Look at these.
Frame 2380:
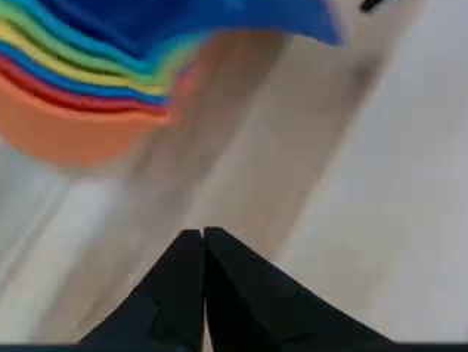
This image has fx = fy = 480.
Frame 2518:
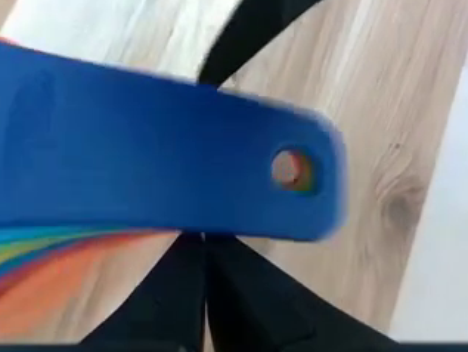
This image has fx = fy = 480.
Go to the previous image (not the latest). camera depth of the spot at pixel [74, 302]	7.7in
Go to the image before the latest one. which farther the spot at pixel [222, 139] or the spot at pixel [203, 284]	The spot at pixel [222, 139]
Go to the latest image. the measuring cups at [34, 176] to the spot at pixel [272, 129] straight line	2.0in
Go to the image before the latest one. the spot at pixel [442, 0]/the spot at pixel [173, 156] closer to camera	The spot at pixel [173, 156]
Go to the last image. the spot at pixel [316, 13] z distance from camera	7.7in
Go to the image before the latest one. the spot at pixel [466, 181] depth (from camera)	9.4in
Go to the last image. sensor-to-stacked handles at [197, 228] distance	3.7in
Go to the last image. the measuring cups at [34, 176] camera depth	3.4in
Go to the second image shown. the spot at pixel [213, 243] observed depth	3.8in
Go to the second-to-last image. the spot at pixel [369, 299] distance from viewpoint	8.8in
